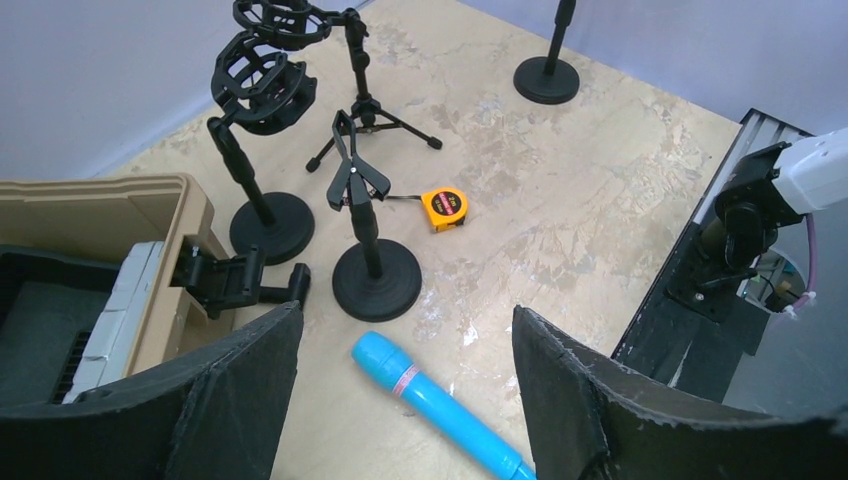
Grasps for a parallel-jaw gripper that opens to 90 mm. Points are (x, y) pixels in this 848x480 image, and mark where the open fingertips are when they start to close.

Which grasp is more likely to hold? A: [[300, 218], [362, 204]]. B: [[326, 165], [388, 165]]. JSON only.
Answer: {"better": "B", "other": "finger_hits_object"}

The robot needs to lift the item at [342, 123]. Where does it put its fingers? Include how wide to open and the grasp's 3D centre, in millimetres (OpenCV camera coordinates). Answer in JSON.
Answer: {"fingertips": [[320, 173], [382, 159]], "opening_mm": 52, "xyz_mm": [-64, -63, 352]}

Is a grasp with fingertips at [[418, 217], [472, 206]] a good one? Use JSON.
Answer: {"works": true}

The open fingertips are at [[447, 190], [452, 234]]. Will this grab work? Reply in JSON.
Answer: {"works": true}

